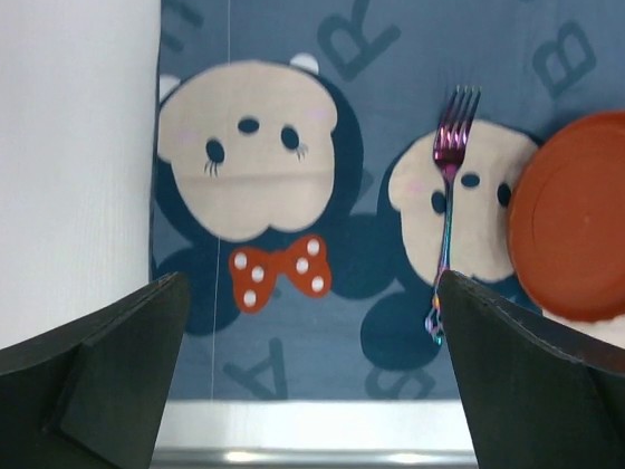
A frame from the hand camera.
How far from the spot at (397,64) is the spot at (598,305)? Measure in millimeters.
That's roughly 269 millimeters.
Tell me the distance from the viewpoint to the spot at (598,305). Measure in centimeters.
About 37.7 centimeters from the camera.
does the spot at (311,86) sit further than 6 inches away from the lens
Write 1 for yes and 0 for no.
1
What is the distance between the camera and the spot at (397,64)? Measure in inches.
Approximately 12.8 inches.
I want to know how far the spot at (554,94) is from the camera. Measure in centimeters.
34.6 centimeters from the camera.
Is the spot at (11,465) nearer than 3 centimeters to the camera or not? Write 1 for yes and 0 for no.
0
